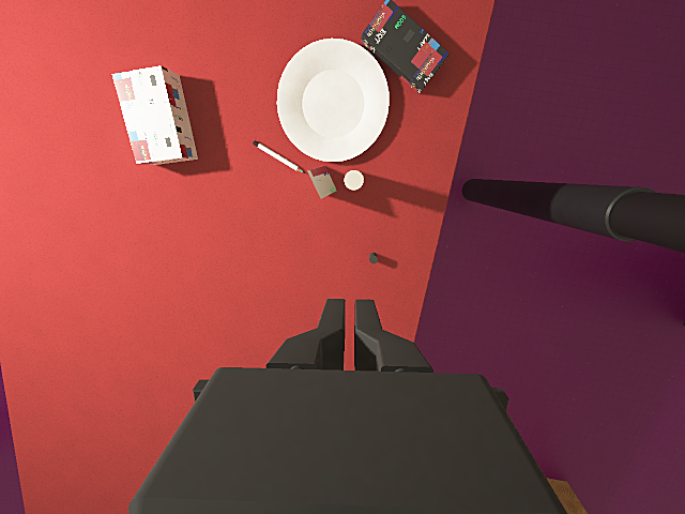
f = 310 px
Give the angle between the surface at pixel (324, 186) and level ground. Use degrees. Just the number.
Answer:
75
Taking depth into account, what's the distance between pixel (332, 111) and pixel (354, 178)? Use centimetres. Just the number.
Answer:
14
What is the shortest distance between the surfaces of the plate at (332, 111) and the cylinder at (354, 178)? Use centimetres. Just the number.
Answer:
2
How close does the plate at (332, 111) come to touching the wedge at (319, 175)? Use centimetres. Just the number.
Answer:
1
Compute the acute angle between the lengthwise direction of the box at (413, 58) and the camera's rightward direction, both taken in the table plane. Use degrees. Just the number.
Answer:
38
